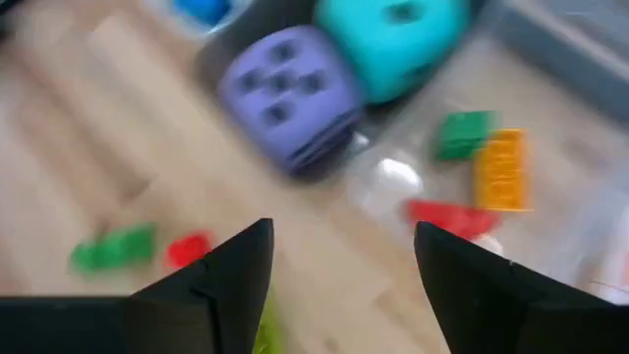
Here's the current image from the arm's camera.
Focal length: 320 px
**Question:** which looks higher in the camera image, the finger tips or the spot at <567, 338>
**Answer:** the finger tips

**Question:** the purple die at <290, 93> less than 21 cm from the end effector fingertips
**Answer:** yes

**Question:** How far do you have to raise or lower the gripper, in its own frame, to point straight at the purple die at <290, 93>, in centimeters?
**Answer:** 3.3 cm up

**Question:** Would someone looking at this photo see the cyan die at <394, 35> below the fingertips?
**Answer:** no

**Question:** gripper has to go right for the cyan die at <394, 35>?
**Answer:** yes

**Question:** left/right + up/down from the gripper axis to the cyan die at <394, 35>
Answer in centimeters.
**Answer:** 4.3 cm right, then 7.1 cm up

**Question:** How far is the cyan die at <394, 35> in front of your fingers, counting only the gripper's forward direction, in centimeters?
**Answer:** 14.0 cm

